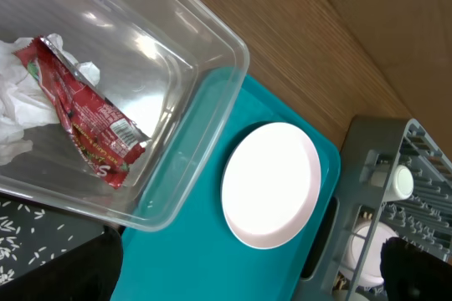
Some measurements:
Distance and direction, both horizontal and vertical, from the gripper's aim to the teal tray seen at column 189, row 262? (in cm) Answer in JSON. Positive means right and up.

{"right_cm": -8.3, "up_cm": -21.3}

What lateral correction lines the TCP up with the white napkin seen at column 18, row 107? (in cm) Answer in JSON. Count right as positive.

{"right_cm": -18.6}

please estimate depth for the white napkin
(in cm) Answer in JSON.

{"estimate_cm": 21.4}

If the hand keeps moving straight where it points, how far until the fingertips are level with the red wrapper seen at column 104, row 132? (in cm) Answer in JSON.

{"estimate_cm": 17.1}

tcp to the teal tray along the approach axis, how far
(in cm) Answer in JSON.

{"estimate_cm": 18.2}

Quick one: lateral offset from the jaws to the red wrapper? (in cm) Answer in JSON. Positive means right.

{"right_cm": -14.3}

